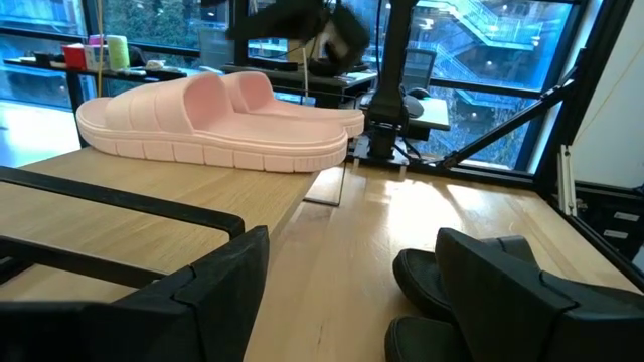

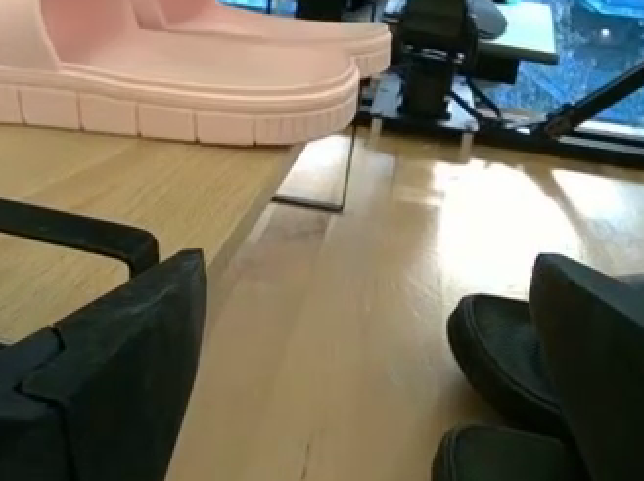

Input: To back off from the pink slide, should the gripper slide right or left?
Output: right
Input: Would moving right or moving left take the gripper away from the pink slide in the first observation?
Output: right
